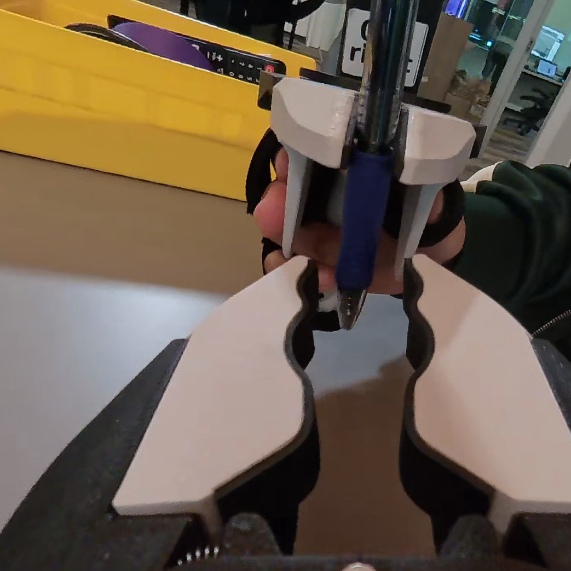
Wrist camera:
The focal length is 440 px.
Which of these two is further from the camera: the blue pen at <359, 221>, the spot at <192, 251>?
the spot at <192, 251>
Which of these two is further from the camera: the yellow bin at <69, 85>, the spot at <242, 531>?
the yellow bin at <69, 85>
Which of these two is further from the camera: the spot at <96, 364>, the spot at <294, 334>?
the spot at <96, 364>
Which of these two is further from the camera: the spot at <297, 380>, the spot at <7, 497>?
the spot at <7, 497>
